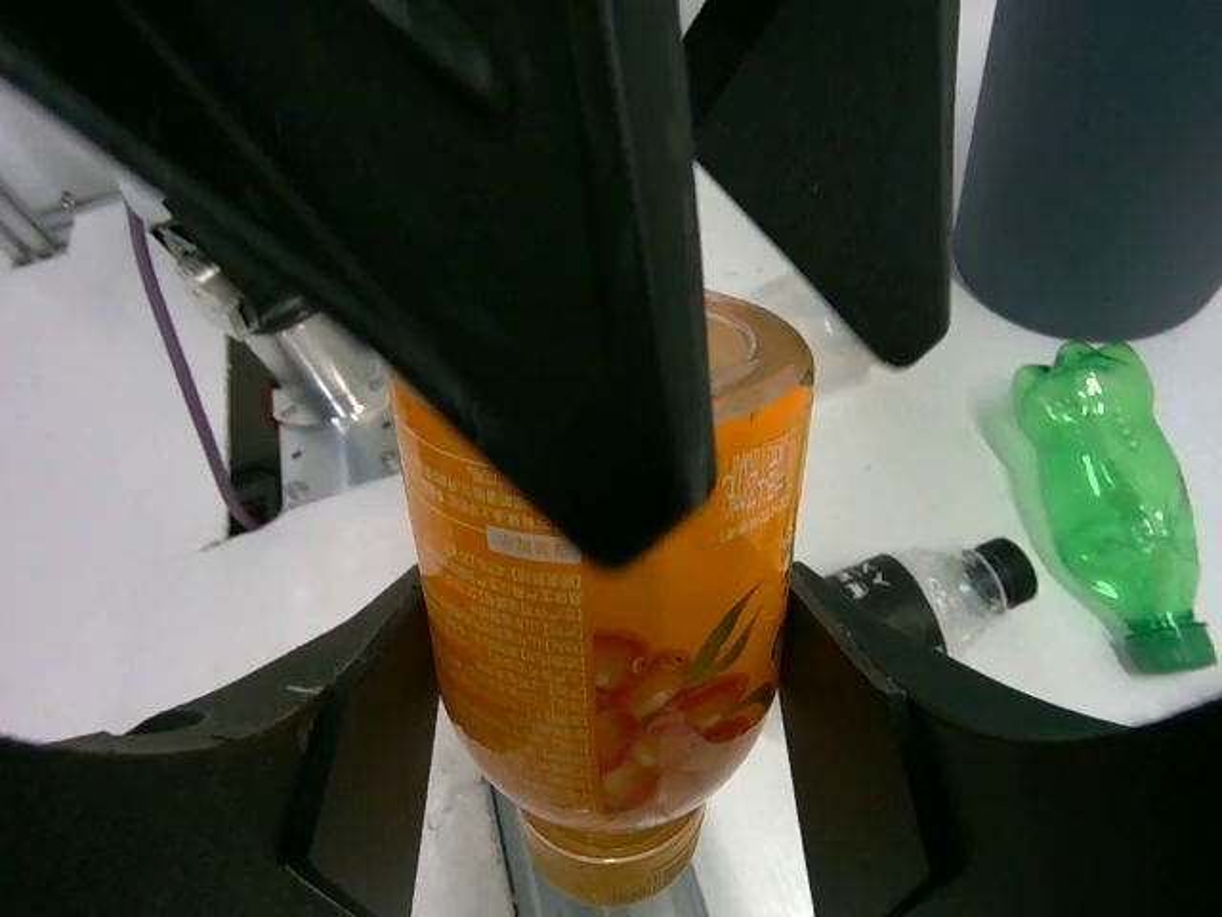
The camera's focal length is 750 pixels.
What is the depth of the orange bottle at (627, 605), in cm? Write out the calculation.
Physical size ≈ 5.5 cm
Edges: (433, 640), (787, 578)
Size in pixels = √((787 - 433)² + (640 - 578)²) = 359 px
Distance = focal length × physical size / size in pixels = 750 × 5.5 / 359 = 11.5 cm
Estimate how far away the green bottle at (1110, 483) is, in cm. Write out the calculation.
Physical size ≈ 16.1 cm
Edges: (1068, 342), (1167, 672)
Size in pixels = √((1167 - 1068)² + (672 - 342)²) = 345 px
Distance = focal length × physical size / size in pixels = 750 × 16.1 / 345 = 35.0 cm
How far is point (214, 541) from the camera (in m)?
0.455
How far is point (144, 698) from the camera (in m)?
0.403
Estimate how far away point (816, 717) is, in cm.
11.3
